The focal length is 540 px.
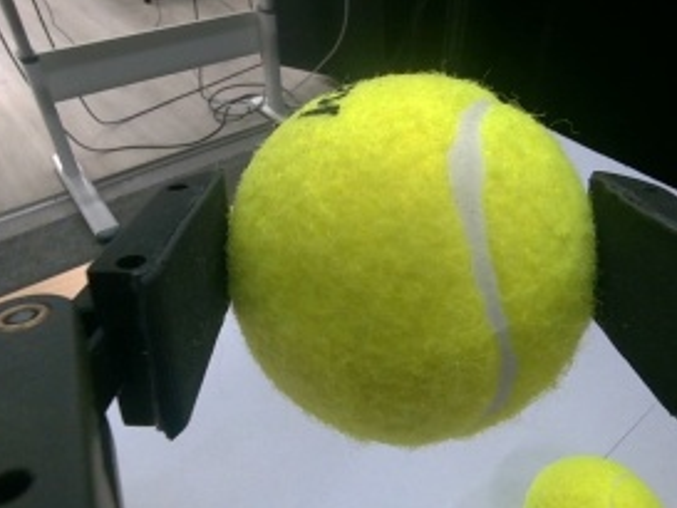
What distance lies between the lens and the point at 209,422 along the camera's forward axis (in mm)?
342

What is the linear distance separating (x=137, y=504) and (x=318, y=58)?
1.98m

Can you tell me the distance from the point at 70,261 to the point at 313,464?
140.8 cm

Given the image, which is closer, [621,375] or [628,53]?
[621,375]

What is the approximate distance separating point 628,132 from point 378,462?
124.3cm

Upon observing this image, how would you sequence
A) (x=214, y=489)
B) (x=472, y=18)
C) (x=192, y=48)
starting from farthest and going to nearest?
(x=192, y=48) > (x=472, y=18) > (x=214, y=489)

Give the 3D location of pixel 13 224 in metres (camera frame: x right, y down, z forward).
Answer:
(-0.963, -0.089, 1.655)

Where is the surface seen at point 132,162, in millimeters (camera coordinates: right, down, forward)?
(-718, -322, 1932)

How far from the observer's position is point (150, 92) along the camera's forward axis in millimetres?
2376

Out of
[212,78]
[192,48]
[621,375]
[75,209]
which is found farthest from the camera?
[212,78]

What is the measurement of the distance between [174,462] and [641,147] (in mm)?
1301

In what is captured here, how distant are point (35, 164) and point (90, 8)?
1804 millimetres

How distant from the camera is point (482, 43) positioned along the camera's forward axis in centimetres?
152.4

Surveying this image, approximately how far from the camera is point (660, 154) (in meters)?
1.21

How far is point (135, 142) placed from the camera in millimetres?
2047

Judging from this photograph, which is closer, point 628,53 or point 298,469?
point 298,469

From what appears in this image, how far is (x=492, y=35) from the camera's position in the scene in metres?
1.50

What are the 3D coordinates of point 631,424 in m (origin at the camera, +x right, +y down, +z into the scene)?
(0.190, 0.111, 0.336)

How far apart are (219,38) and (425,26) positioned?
28.30 inches

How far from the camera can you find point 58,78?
1.63 metres

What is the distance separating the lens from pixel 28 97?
235.4cm

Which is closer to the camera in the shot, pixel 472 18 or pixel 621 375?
pixel 621 375

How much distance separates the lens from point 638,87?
1.20m
